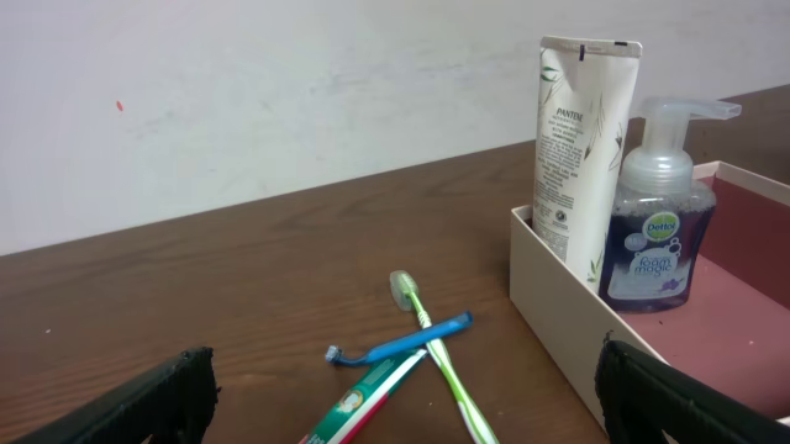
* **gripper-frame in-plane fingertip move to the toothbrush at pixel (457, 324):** right: 1.8 in, then down: 5.5 in
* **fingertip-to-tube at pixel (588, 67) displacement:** right: 4.2 in, then up: 2.1 in, then forward: 6.6 in
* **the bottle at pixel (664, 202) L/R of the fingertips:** right
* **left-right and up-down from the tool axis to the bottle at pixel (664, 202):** right: 7.2 in, then down: 1.4 in
